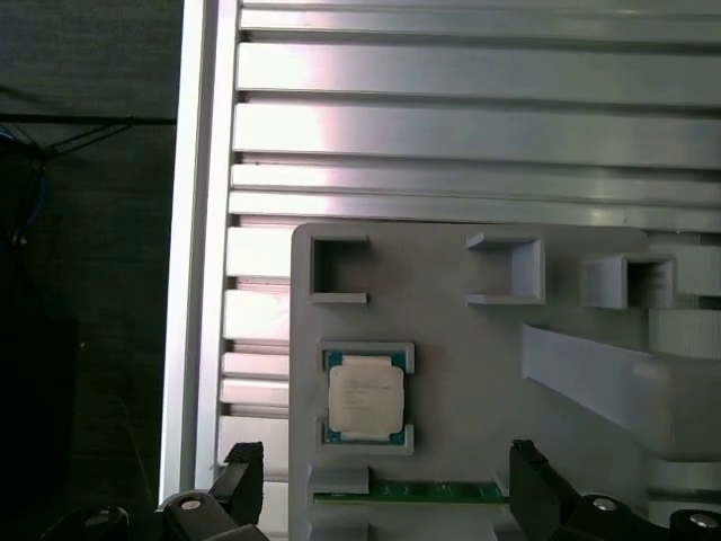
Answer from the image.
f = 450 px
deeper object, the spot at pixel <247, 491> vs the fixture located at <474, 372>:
the fixture located at <474, 372>
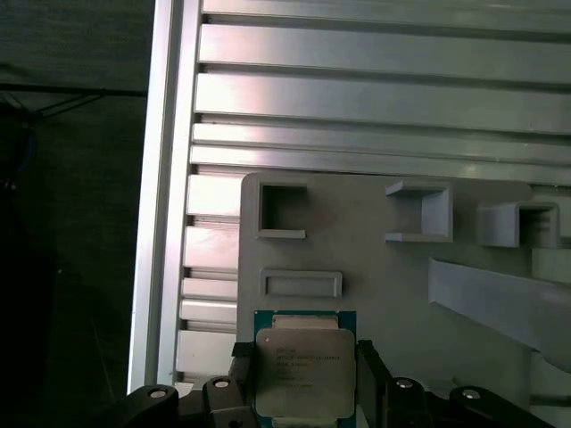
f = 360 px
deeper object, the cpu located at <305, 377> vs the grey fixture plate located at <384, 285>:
the grey fixture plate
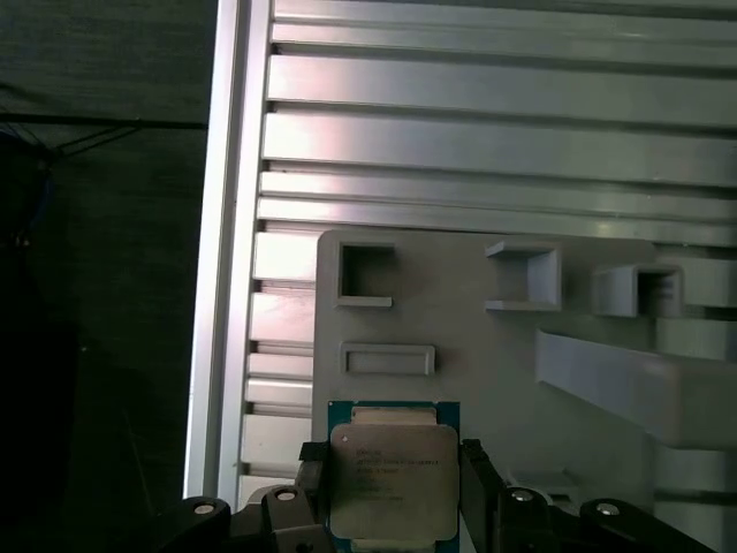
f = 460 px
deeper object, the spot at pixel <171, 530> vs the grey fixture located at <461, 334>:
the grey fixture located at <461, 334>
